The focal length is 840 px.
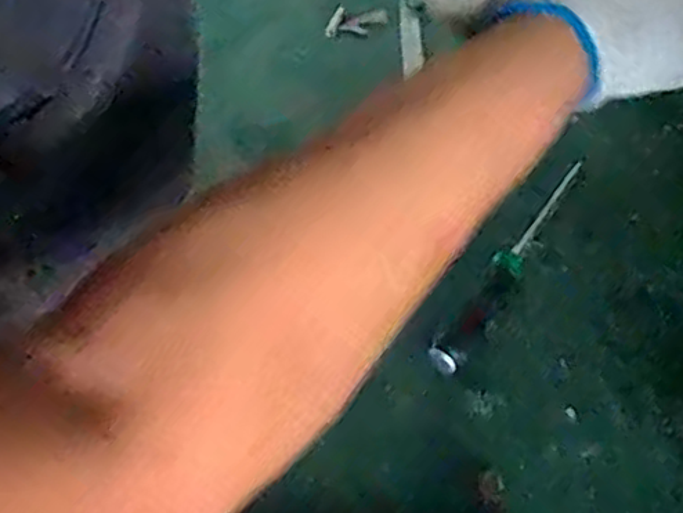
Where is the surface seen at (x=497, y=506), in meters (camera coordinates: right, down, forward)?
(0.104, 0.162, 0.565)

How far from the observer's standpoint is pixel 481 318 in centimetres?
65.8

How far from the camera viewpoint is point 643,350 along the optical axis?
24.98 inches

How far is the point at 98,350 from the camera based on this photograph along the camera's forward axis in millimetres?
281

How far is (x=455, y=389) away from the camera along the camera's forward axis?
62.9 centimetres

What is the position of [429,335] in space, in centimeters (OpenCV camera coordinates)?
(7.0, 5.9, 65.4)

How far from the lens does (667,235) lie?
685 mm

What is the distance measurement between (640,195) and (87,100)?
490 millimetres

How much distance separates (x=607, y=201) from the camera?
2.331 feet

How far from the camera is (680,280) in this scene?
2.167ft

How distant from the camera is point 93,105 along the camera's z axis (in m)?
0.397

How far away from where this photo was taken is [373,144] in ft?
1.117

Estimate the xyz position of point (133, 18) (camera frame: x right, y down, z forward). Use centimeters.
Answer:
(-9.3, -11.0, 39.4)

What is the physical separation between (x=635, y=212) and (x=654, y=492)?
0.243m
